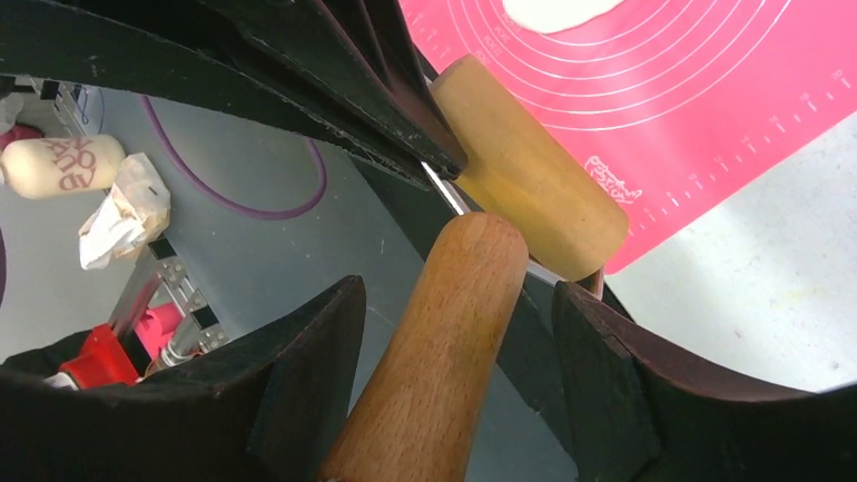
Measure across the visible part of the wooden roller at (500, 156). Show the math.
Real size: about 9.0 cm
Endpoints: (432, 86), (604, 263)
Size in the image = sqrt((604 - 432)^2 + (263 - 86)^2) = 247 px
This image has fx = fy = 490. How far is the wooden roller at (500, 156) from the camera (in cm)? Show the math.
Depth = focal length * real size / size in the image = 490 * 9.0 / 247 = 17.9 cm
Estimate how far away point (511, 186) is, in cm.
17.3
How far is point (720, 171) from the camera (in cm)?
31.9
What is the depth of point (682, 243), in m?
0.342
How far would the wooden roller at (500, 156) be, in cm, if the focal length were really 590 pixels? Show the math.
Depth = focal length * real size / size in the image = 590 * 9.0 / 247 = 21.5 cm
